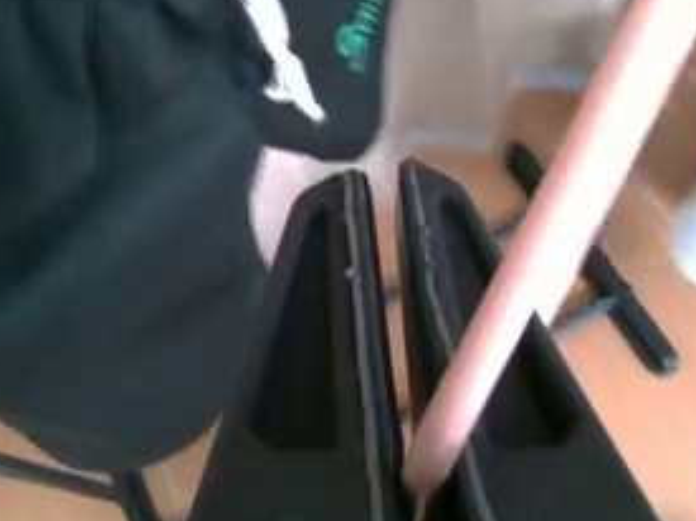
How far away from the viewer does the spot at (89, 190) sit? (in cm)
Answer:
36 cm.
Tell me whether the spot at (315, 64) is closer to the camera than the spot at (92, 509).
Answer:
Yes.
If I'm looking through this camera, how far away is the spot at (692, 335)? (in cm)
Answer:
120 cm.
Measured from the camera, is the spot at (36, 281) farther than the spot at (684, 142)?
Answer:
No.
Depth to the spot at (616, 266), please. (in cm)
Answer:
127 cm.
